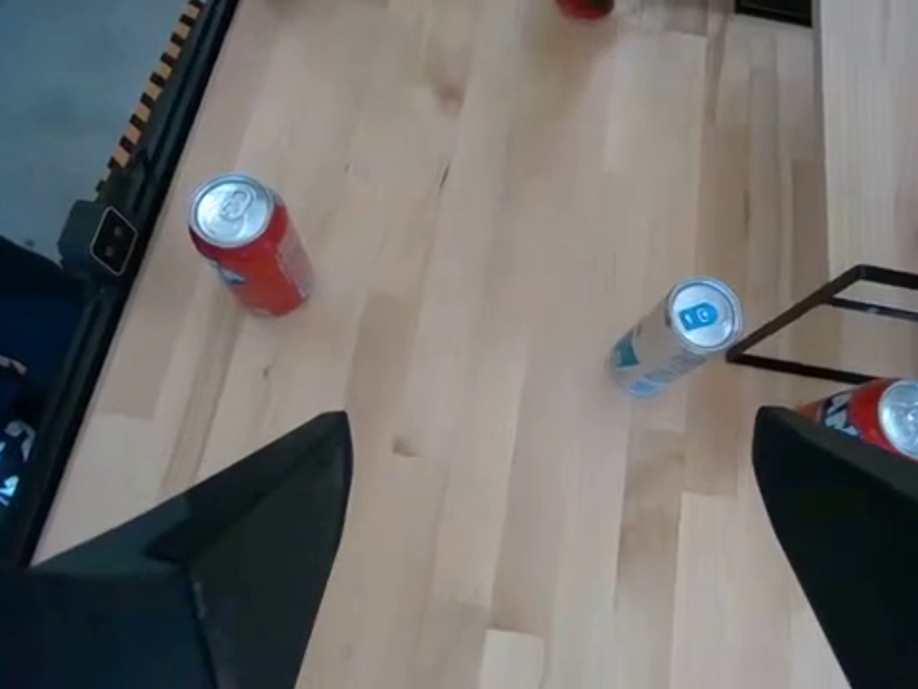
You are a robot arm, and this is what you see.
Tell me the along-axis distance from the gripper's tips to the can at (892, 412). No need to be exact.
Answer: 28 cm from the fingertips.
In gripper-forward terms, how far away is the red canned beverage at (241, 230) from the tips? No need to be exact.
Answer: Still 30 cm.
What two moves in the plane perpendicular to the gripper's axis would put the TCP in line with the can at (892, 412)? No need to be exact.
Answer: The gripper should go 26 cm right and 13 cm down.
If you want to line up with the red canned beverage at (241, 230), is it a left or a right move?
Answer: For the red canned beverage at (241, 230), it's left.
